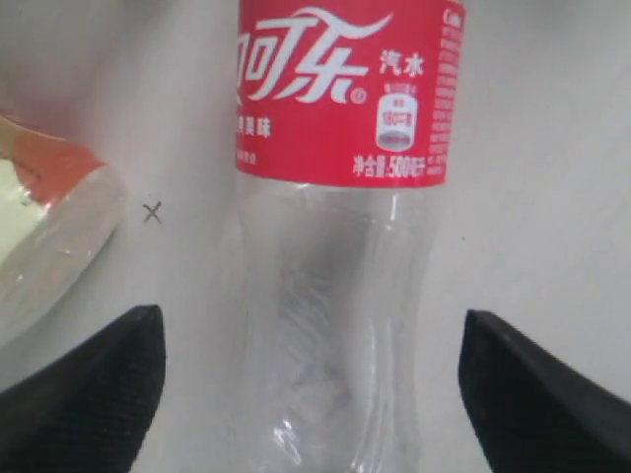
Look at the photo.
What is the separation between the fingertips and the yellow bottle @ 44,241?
79 millimeters.
